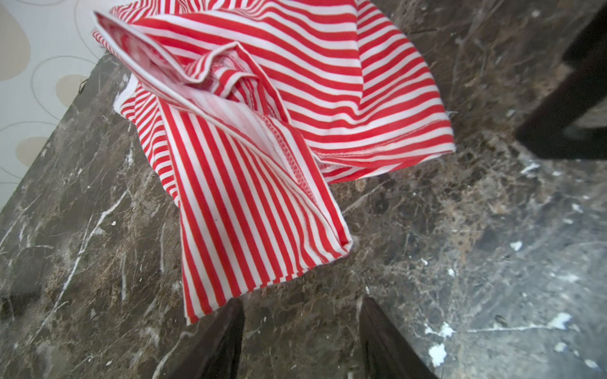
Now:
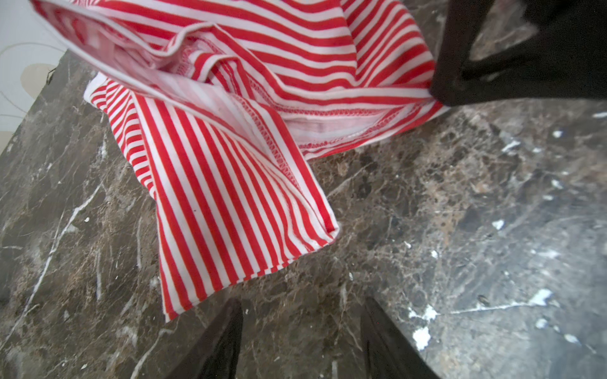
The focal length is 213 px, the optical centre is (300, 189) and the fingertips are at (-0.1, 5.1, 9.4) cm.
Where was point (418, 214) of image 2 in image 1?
[435, 232]
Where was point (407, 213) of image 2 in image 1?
[424, 231]
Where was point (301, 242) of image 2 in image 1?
[316, 254]
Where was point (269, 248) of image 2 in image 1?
[284, 258]
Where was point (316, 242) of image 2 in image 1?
[331, 254]
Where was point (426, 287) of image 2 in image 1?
[442, 304]
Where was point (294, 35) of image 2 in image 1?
[308, 60]
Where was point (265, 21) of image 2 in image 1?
[283, 44]
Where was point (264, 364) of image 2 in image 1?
[281, 371]
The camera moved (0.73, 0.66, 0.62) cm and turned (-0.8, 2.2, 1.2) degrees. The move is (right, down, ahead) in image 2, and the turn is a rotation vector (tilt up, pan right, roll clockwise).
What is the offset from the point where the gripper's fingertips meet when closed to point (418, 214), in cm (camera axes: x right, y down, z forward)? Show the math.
Same point in image 1: (435, 232)
Lens distortion: small, but non-square pixels can throw off triangulation
Depth by eye ~ 12.1 cm
Right of the camera = (x - centre x) * depth / focal length = (418 - 300) * 12.1 / 213 = 6.7 cm
Down from the camera = (y - centre y) * depth / focal length = (214 - 189) * 12.1 / 213 = 1.4 cm
From the fingertips = (right, down, depth) - fingertips = (6.7, 1.4, 12.1) - (-0.1, 5.1, 9.4) = (6.8, -3.7, 2.7) cm
Between the fingers? no
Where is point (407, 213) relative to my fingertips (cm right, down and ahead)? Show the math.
Same point in image 1: (424, 231)
Lens distortion: small, but non-square pixels can throw off triangulation
Depth by eye ~ 12.3 cm
Right of the camera = (x - centre x) * depth / focal length = (407 - 300) * 12.3 / 213 = 6.2 cm
Down from the camera = (y - centre y) * depth / focal length = (213 - 189) * 12.3 / 213 = 1.4 cm
From the fingertips = (right, down, depth) - fingertips = (6.2, 1.4, 12.3) - (-0.1, 5.1, 9.4) = (6.3, -3.7, 2.9) cm
Between the fingers? no
